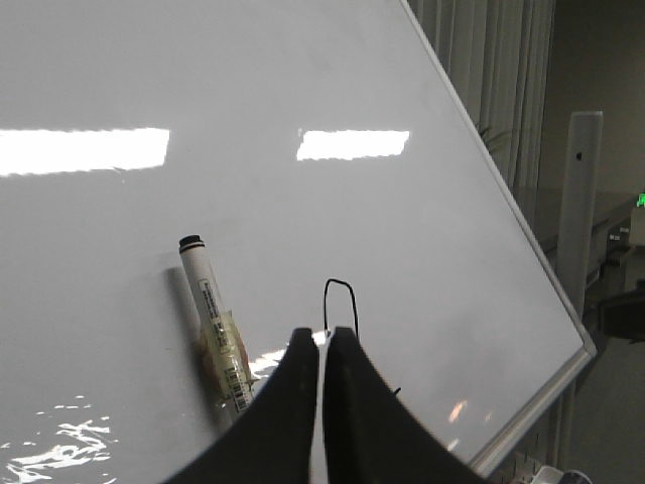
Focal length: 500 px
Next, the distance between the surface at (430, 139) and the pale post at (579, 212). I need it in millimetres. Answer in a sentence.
It's about 224 mm.
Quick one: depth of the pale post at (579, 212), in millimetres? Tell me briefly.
Approximately 653 mm.
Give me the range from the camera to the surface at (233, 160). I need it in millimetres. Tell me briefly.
Maybe 376 mm.
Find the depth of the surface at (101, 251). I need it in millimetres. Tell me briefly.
Around 278 mm.
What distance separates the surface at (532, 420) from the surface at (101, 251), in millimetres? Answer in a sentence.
It's about 419 mm.
